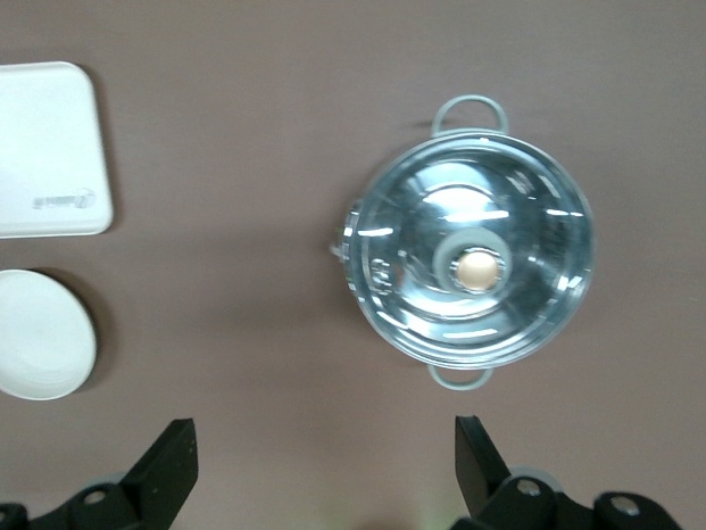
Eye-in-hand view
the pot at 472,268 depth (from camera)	0.390 metres.
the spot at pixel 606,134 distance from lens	0.520 metres.
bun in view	No.
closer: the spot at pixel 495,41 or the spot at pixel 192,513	The spot at pixel 495,41.
